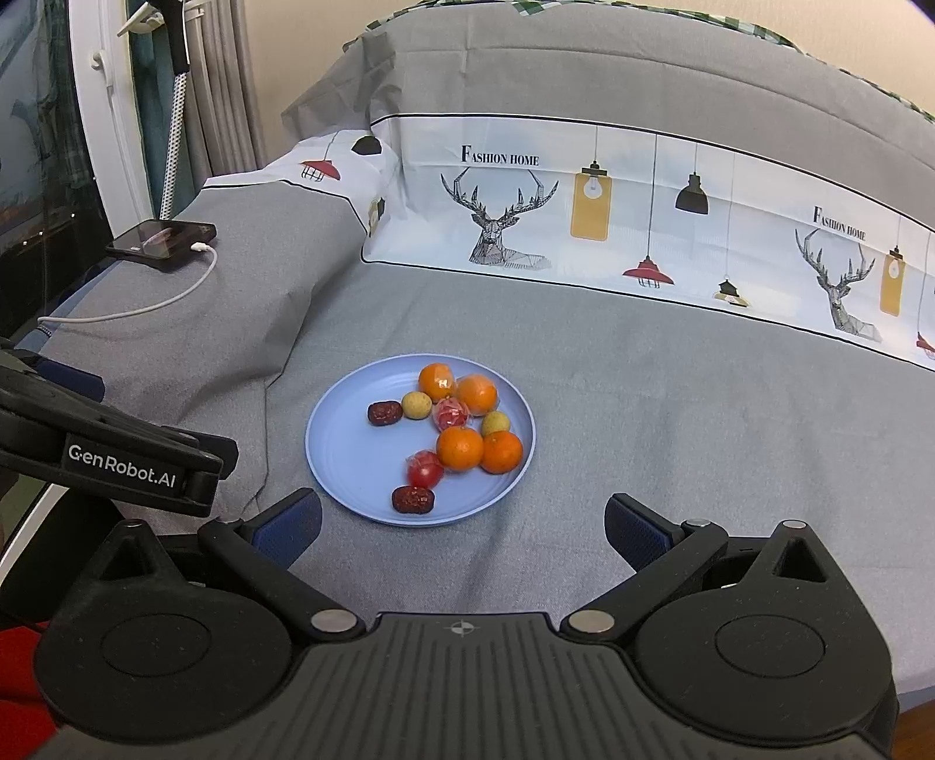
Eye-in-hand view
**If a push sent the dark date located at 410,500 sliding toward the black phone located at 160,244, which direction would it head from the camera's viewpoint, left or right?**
left

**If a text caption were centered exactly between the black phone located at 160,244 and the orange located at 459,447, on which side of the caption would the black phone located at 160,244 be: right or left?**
left

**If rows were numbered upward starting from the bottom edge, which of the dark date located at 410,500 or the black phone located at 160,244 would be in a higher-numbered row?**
the black phone

